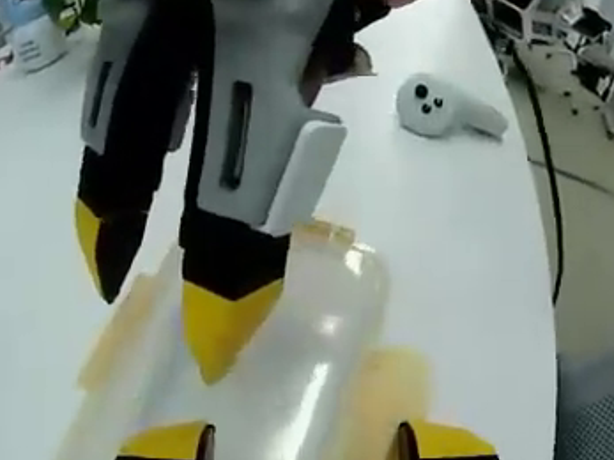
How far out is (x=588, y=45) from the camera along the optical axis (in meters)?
2.266

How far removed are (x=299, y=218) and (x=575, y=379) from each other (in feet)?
0.814

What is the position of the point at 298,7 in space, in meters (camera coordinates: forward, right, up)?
(0.070, -0.002, 0.047)

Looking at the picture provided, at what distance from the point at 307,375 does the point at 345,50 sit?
0.594 feet

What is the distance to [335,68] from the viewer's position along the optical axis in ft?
0.289

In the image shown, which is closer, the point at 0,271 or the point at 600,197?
the point at 0,271

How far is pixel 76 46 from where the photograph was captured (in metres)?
0.573

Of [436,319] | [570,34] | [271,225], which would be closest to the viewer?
[271,225]

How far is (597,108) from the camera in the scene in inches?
90.27

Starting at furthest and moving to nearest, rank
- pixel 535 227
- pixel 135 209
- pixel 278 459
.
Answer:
1. pixel 535 227
2. pixel 278 459
3. pixel 135 209

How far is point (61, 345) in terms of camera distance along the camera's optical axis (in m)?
0.209

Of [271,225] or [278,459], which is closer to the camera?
[271,225]

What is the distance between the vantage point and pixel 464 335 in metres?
0.231

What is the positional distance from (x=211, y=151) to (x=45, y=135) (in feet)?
1.383

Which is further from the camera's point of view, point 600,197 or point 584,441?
point 600,197

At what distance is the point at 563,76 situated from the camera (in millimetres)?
2558

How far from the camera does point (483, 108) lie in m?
0.375

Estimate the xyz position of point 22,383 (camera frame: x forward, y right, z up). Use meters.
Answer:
(0.186, -0.198, -0.101)

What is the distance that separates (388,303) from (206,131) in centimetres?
19.0

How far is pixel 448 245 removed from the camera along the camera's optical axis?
282mm

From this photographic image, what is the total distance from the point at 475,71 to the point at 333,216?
415 millimetres

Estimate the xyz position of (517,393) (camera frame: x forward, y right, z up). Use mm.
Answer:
(201, 138, -106)

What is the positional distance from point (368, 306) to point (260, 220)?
171 millimetres
